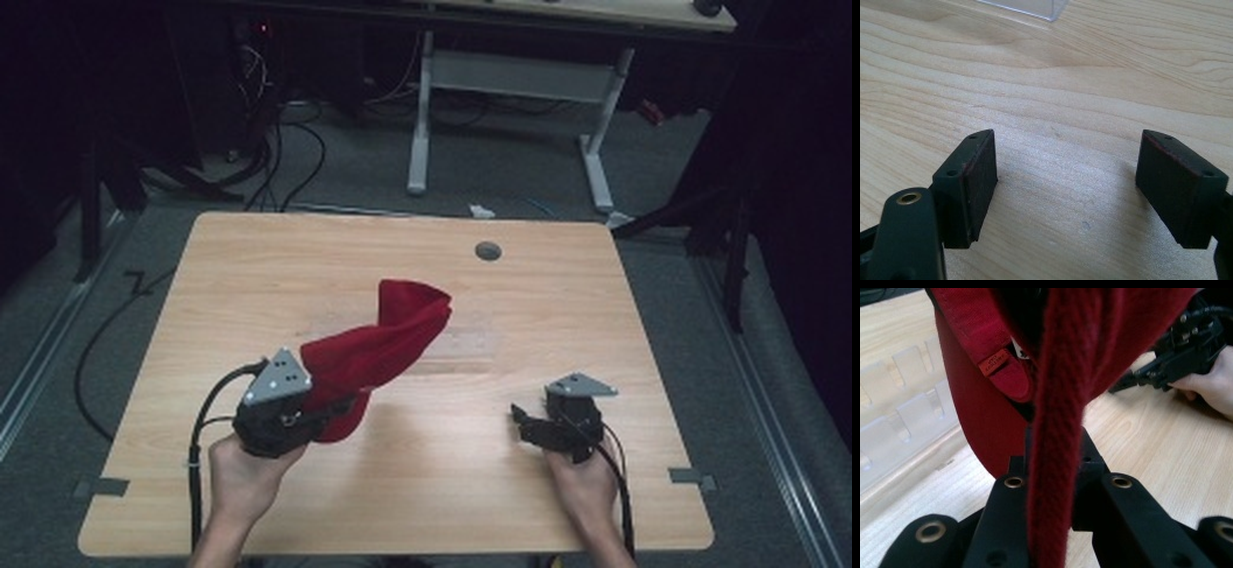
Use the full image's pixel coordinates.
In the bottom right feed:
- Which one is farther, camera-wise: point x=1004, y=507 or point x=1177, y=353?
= point x=1177, y=353
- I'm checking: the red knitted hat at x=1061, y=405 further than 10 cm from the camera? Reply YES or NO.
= NO
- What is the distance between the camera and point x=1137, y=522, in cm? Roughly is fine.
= 6
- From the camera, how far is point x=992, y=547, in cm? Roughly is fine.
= 5
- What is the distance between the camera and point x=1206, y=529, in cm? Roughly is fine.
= 6
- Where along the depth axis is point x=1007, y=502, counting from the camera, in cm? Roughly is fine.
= 7
